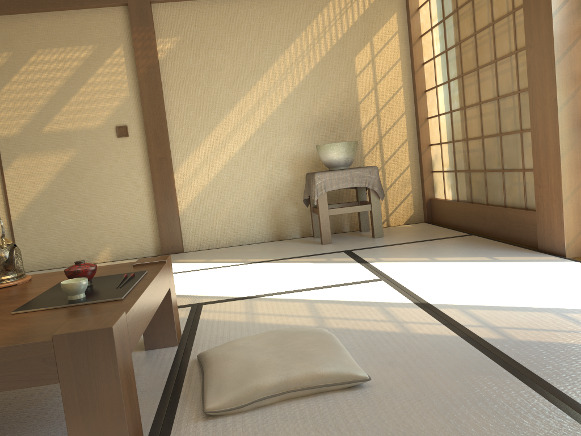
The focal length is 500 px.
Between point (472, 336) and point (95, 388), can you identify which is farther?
point (472, 336)

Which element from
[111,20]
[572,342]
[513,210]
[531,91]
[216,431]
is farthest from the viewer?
[111,20]

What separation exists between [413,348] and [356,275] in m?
1.19

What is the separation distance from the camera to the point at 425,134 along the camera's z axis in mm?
4728

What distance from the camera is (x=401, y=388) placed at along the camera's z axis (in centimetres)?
143

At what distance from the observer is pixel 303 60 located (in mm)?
4622

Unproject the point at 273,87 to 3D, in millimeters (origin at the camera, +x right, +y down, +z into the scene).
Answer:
(-154, -1194, 4615)

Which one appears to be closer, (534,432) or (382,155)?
(534,432)

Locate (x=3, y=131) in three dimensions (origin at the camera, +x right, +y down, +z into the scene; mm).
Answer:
(-2510, -757, 4404)

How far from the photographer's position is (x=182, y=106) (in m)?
4.54

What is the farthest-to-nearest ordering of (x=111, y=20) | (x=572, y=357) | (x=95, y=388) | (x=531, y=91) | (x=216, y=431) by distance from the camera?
(x=111, y=20), (x=531, y=91), (x=572, y=357), (x=216, y=431), (x=95, y=388)

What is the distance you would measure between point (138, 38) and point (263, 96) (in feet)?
3.90

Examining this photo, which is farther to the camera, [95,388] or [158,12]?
[158,12]

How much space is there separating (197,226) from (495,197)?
2.56m

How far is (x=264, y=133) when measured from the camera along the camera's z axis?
15.2 ft

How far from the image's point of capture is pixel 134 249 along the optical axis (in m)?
4.61

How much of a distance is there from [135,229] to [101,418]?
363 centimetres

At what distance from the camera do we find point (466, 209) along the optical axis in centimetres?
404

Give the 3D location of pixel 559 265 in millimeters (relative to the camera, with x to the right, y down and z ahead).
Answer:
(1393, 246, 2608)

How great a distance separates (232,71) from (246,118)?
0.44 m

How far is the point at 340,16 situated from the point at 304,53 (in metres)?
0.47

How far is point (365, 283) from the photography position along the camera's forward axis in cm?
269

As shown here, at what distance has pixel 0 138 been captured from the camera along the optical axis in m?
4.41
